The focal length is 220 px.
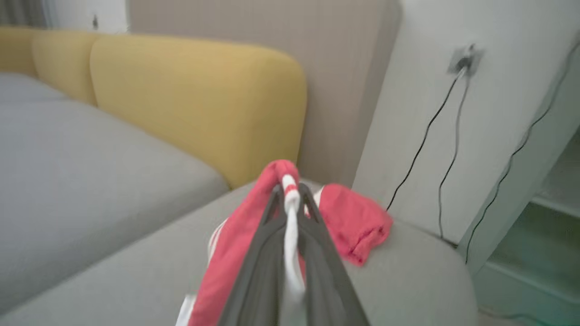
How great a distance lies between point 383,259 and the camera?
0.375 metres

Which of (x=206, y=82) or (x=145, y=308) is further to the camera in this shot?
(x=206, y=82)

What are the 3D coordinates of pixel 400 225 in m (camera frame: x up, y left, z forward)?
(-0.116, -0.240, 0.477)

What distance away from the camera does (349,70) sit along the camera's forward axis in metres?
0.696

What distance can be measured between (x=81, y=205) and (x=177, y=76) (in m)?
0.471

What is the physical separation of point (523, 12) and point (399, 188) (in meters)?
0.680

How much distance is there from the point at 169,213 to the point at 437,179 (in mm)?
928

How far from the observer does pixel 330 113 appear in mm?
774

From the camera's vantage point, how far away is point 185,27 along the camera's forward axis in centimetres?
103.1

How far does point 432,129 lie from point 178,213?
88.7cm

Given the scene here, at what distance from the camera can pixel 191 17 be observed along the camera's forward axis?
0.993 metres

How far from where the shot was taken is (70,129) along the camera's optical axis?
0.683 m

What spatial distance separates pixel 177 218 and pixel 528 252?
45.69 inches

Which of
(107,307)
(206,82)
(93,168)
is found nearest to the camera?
(107,307)

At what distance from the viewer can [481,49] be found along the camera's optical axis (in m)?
0.675

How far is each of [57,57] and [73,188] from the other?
1441 mm

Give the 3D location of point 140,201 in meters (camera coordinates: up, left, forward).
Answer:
(-0.061, 0.318, 0.463)

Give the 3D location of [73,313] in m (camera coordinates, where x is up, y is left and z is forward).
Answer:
(-0.159, 0.244, 0.232)

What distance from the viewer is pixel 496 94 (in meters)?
0.690

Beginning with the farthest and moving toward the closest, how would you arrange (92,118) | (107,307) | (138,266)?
(92,118) → (138,266) → (107,307)

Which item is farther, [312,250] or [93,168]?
[93,168]

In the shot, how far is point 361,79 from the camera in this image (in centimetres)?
68.4

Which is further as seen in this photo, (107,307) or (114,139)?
(114,139)
